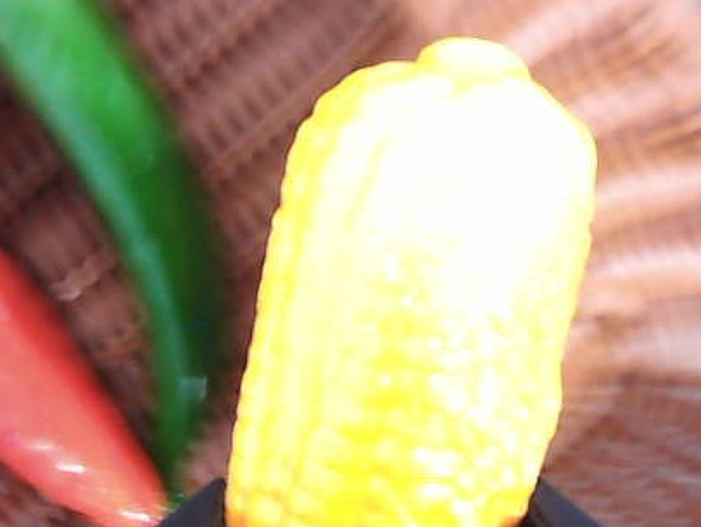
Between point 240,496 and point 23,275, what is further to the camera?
point 23,275

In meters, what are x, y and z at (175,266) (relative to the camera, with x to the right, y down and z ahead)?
(-0.039, 0.001, 0.177)

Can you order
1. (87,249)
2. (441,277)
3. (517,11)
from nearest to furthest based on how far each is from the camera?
(441,277)
(517,11)
(87,249)

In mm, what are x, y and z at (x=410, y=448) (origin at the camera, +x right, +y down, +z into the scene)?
(7, 22, 93)

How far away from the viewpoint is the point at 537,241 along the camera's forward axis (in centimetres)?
9.5

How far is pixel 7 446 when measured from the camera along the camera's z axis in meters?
0.174

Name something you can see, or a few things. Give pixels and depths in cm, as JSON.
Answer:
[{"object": "corn", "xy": [404, 410], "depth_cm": 9.2}, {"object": "basket", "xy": [674, 325], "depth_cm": 18.7}, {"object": "green pepper", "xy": [102, 152], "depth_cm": 16.9}]

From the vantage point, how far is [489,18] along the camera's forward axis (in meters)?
0.175

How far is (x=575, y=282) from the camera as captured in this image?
0.345ft

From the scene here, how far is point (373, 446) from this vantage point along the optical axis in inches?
3.67

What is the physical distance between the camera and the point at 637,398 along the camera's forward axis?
0.198 meters

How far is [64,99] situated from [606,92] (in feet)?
0.369

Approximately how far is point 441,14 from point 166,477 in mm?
128

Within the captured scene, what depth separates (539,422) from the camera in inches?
4.00

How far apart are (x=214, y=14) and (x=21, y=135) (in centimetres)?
5.4

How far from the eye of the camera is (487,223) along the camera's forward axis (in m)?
0.091
